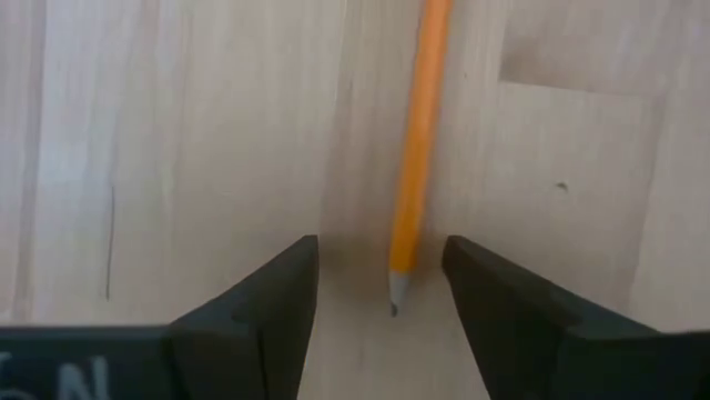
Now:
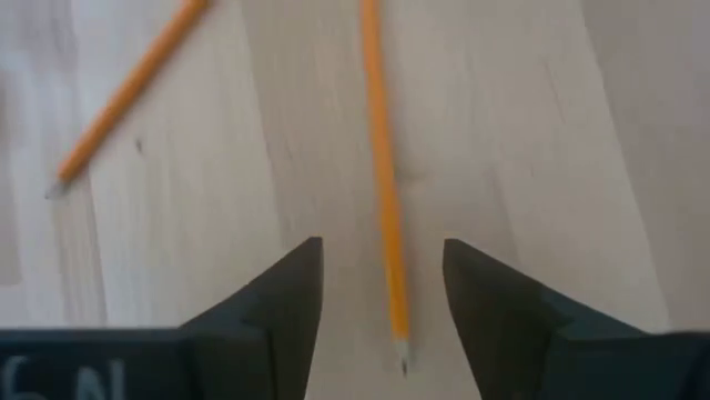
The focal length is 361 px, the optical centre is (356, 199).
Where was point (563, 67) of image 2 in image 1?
out of view
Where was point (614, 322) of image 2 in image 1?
on the gripper
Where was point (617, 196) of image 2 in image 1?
out of view
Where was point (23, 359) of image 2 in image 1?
on the gripper
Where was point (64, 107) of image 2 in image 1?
out of view
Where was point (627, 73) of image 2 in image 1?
out of view
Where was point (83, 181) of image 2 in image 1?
out of view
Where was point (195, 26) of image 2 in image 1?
out of view
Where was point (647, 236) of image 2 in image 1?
out of view
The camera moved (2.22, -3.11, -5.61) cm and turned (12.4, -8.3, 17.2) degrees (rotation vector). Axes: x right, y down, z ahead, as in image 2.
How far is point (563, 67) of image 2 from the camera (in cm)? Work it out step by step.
Match in image 1: out of view, so can't triangulate
Depth ≈ 14.6 cm
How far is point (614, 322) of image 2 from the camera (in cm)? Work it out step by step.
Match in image 1: it moves with the camera, so can't triangulate
Depth ≈ 6.3 cm
